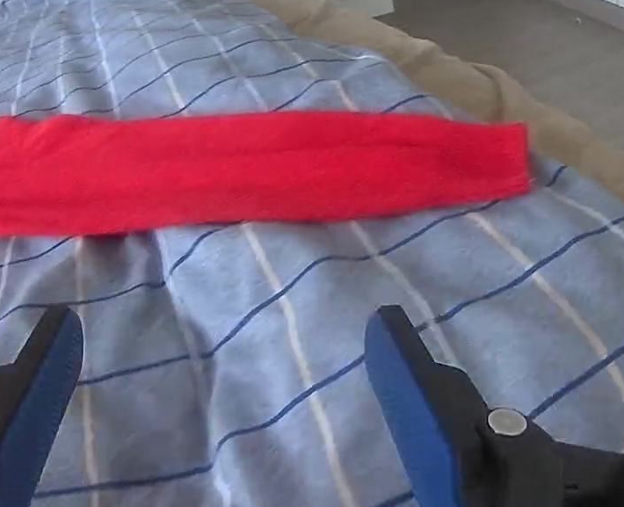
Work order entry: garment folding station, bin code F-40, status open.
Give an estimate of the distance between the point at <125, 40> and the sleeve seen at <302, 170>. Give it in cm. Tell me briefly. Around 30.6cm, point to point.
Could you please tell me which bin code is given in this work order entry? Bin code F-40
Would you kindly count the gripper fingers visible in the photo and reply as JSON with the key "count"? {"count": 2}
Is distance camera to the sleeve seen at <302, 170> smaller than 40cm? yes
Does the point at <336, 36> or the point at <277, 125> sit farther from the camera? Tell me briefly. Farther: the point at <336, 36>
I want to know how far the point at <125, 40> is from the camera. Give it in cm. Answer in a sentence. The camera is 46.9cm from the point at <125, 40>.
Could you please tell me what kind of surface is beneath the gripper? It is a soft, slightly rumpled blue-grey fabric with a pattern of crossing lines, like a bed cover.
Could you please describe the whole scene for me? A long piece of red fabric stretches in from the left across a rumpled, checked cloth. Two dark fingers with blue inner faces reach in from the bottom of the view. Beyond the cloth there is some tan fabric and a greyish floor.
